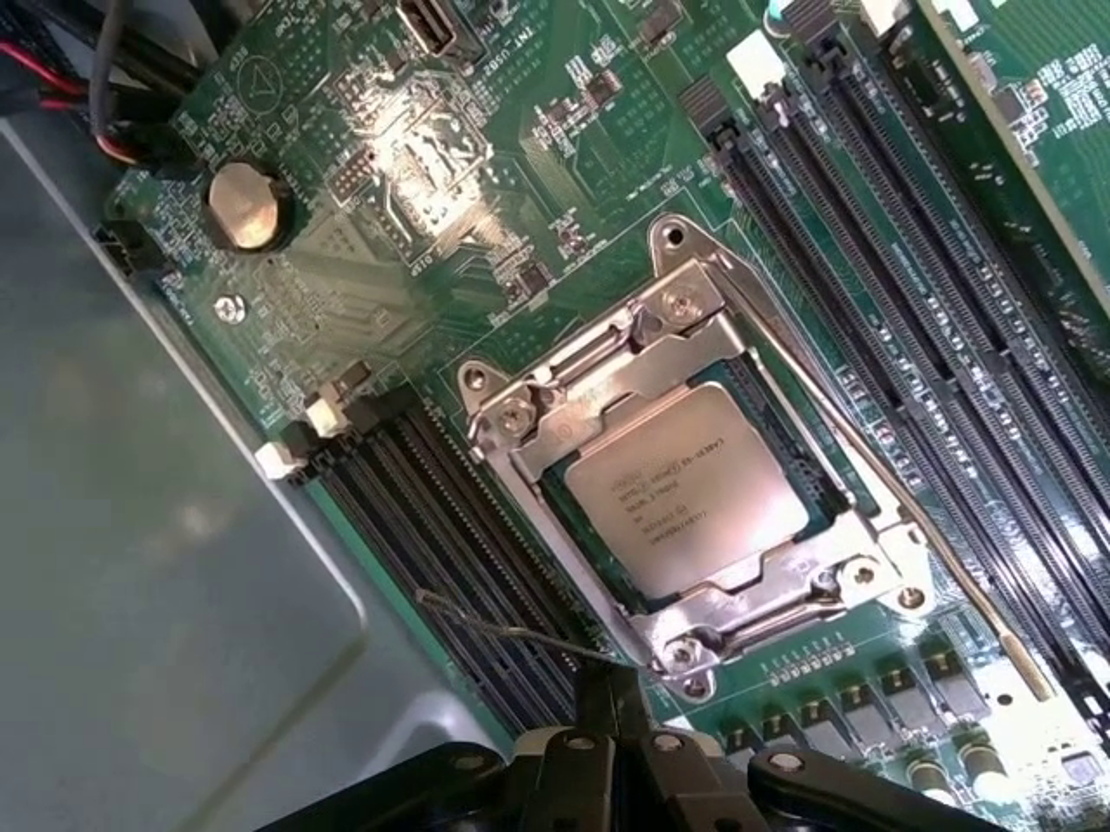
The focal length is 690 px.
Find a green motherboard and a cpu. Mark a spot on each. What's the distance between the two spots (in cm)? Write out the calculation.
Green motherboard: at (434, 156), depth ≈ 15.4 cm
Cpu: at (689, 484), depth ≈ 15.0 cm
Offset in the image plane ≈ 9.3 cm
Depth offset = 15.4 - 15.0 = 0.4 cm
Total distance = √(offset in the image plane² + depth offset²) = √(9.3² + 0.4²) = 9.3 cm
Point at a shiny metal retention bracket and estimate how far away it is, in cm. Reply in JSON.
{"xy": [574, 390], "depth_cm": 15.4}
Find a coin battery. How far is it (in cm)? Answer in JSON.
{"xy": [243, 203], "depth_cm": 16.5}
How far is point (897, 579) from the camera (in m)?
0.15
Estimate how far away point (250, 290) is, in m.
0.18
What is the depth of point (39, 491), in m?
0.14
